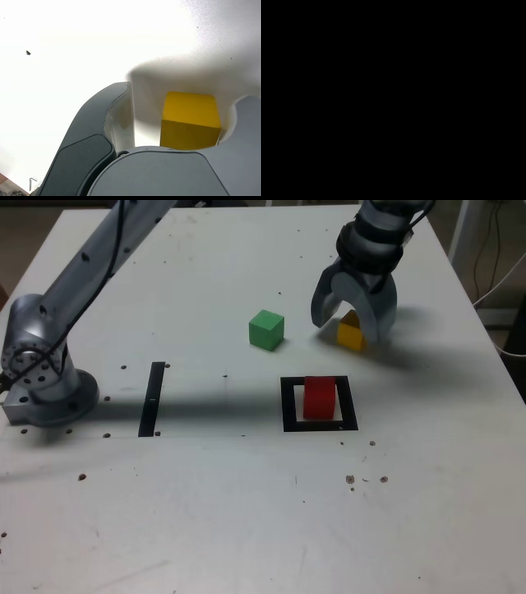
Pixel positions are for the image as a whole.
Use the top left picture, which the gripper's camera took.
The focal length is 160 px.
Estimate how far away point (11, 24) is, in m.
0.159
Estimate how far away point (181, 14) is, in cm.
11.0
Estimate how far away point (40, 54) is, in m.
0.169
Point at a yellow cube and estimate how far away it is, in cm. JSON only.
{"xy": [189, 123], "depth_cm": 10.9}
